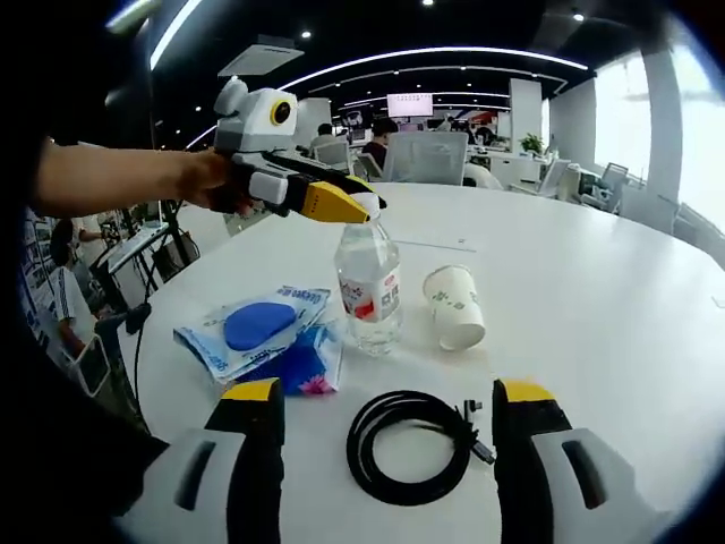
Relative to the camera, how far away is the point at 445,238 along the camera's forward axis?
522 millimetres

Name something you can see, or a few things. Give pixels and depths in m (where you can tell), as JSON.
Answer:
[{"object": "clear water bottle", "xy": [367, 292]}, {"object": "black coiled cable", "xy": [409, 448]}, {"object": "paper cup", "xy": [455, 307], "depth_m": 0.247}, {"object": "white table", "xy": [589, 285]}]

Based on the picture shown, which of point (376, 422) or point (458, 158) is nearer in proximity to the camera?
point (376, 422)

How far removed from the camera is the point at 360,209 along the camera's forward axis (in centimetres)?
16.6

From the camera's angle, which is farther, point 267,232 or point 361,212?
point 267,232

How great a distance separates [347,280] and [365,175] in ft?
8.142

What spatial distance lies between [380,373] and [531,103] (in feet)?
19.364

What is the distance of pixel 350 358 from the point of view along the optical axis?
0.274m

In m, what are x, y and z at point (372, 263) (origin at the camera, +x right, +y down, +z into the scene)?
(-0.008, -0.011, 0.197)

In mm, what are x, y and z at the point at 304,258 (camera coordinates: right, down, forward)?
(-168, -39, 501)

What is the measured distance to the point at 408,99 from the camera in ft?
8.454

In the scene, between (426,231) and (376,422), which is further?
(426,231)

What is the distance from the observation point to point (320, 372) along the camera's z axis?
0.764ft

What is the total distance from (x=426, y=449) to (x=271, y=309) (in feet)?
0.823

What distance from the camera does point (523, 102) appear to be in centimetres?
348.1

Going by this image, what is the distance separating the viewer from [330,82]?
4.048 metres

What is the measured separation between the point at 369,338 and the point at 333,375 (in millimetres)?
58

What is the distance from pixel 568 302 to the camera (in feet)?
1.010
